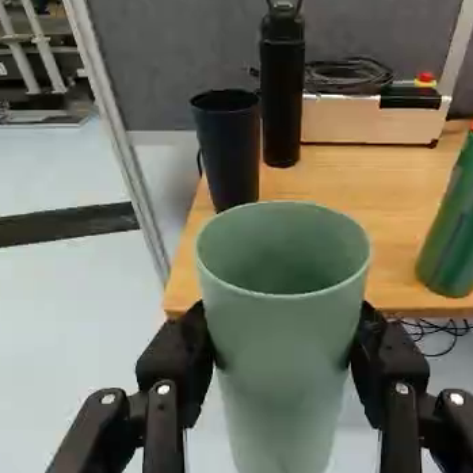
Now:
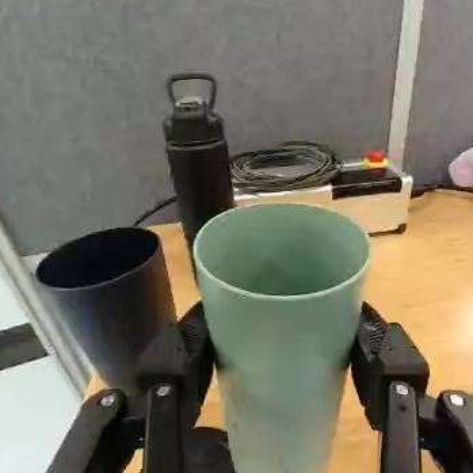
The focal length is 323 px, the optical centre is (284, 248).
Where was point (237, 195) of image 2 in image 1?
[305, 94]
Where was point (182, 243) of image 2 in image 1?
hidden
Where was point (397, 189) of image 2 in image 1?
[436, 106]
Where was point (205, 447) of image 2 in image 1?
hidden
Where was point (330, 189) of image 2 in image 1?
[378, 98]
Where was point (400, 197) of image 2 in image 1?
[437, 114]
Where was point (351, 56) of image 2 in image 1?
out of view
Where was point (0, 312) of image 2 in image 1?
[82, 193]
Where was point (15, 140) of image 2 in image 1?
[133, 29]
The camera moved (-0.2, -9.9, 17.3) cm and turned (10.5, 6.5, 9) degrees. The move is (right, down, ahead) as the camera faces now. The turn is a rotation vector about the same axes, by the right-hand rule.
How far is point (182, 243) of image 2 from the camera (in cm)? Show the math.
In image 1: hidden, so can't triangulate
Depth by eye ≈ 59.5 cm
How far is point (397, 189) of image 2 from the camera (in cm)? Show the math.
In image 1: (436, 106)
Lens distortion: small
Corrected for the turn = (436, 106) rotated by (-10.5, -6.5, -9) degrees = (369, 159)
Disparity in y = 159 - 189 = -30 px
Pixels from centre = 159 - 248 = -89 px
Depth = (focal length * move down - pixels from centre * move ahead) / disparity = (323 * (-9.9) - (-89) * 17.3) / (-30) = (-3197.7 - (-1539.7)) / (-30) = -1658 / (-30) = 55.3 cm
